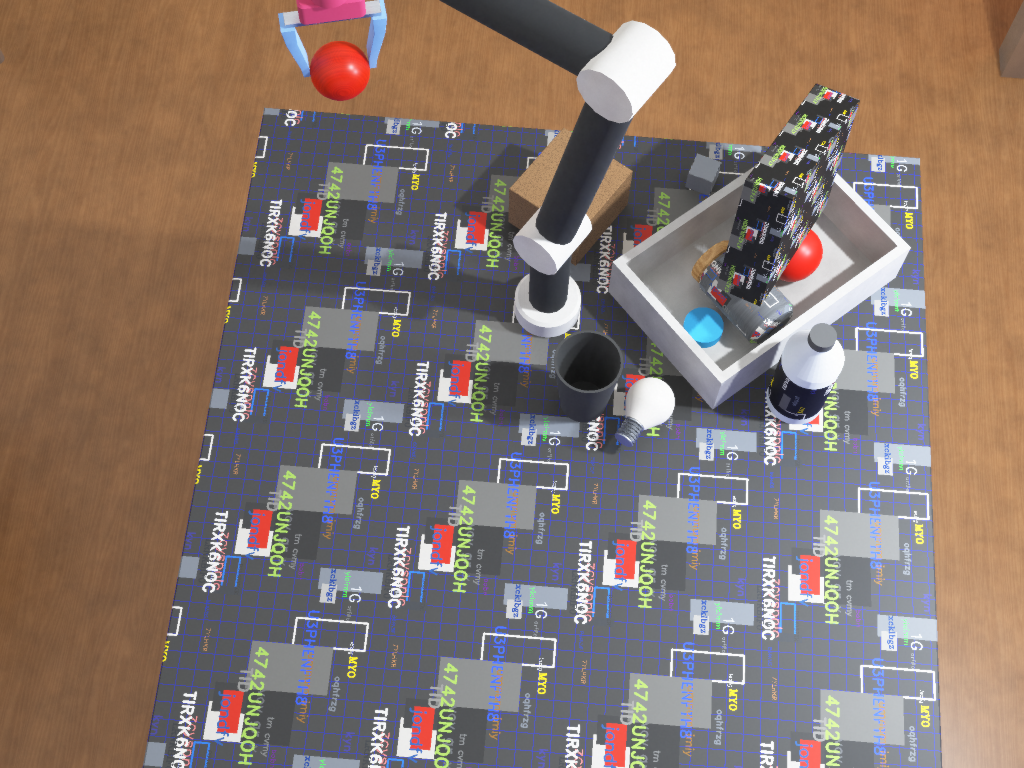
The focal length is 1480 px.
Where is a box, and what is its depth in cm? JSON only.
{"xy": [786, 194], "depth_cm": 158.3}
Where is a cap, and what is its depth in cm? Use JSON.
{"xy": [704, 326], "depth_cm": 180.0}
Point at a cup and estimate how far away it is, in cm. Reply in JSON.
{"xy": [586, 371], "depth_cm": 176.4}
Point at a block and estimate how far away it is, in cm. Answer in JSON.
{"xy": [703, 174], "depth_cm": 187.3}
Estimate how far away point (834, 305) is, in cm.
176.3
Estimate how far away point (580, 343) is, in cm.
170.9
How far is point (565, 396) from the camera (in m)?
1.70
